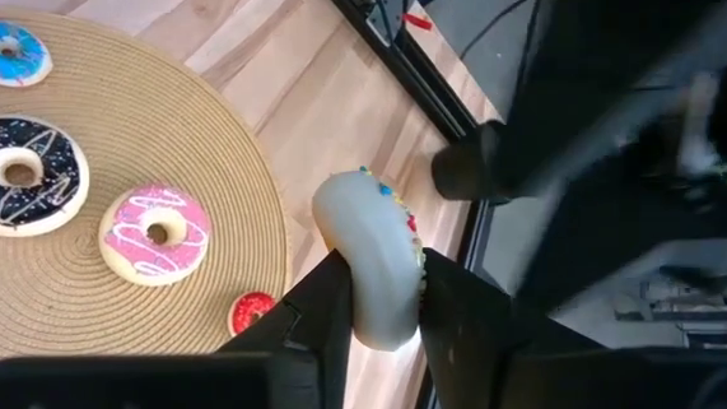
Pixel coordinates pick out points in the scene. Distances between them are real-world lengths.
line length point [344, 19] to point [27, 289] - 0.483 metres
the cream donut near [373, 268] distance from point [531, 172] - 0.041 metres
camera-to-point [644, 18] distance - 0.091 metres
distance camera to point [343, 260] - 0.096 metres
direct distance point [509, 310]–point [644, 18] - 0.072 metres
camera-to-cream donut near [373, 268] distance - 0.091 metres
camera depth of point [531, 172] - 0.092 metres
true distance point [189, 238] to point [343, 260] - 0.277 metres
